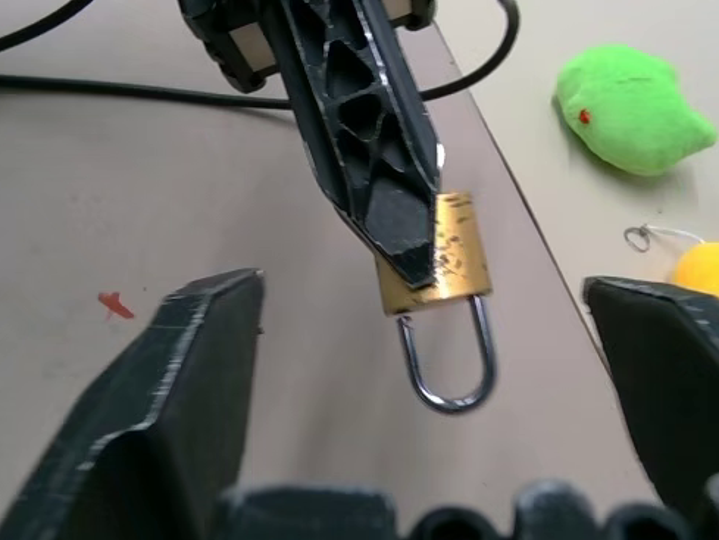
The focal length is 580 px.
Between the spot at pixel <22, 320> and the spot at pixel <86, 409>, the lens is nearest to the spot at pixel <86, 409>.
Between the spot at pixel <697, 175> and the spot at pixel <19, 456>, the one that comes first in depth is the spot at pixel <19, 456>.
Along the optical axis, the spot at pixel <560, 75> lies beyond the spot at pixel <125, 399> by 311 mm.
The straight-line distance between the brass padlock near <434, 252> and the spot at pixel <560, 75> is 308 mm.
